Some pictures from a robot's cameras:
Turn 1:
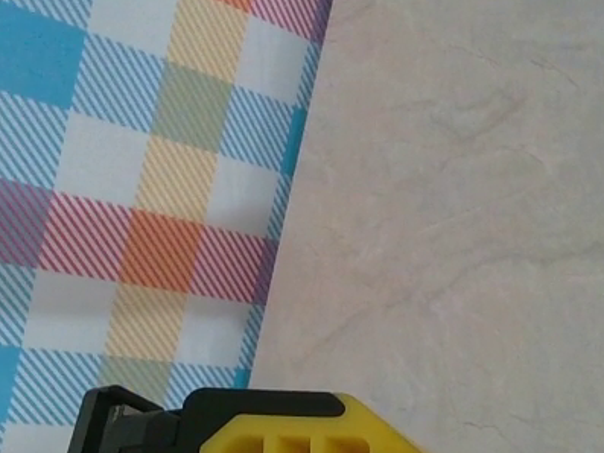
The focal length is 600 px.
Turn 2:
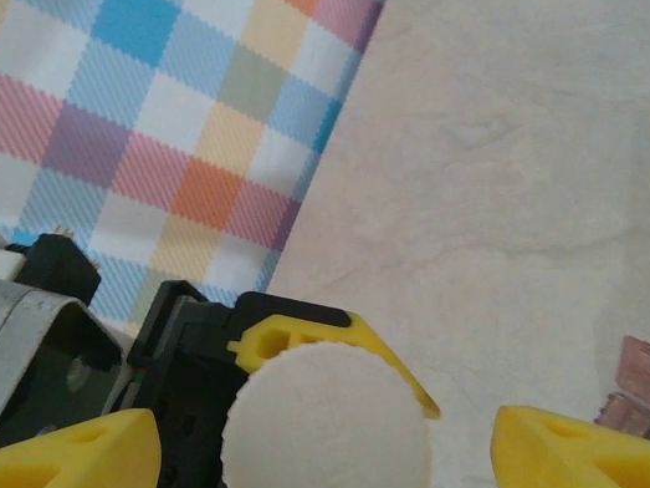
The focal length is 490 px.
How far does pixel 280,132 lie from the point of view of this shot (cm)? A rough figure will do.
approx. 76 cm
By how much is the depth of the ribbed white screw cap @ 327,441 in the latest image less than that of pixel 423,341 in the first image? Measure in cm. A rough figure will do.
38 cm
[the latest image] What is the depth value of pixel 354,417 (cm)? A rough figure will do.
approx. 9 cm
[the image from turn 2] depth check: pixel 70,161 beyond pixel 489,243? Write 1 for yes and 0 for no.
1
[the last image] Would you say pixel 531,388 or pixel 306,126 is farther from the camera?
pixel 306,126
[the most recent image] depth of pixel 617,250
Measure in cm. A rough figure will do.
approx. 35 cm
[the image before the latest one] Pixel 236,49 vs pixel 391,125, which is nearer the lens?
pixel 391,125
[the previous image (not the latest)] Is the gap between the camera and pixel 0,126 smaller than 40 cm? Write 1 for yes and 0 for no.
0
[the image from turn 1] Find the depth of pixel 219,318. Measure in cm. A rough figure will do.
approx. 75 cm
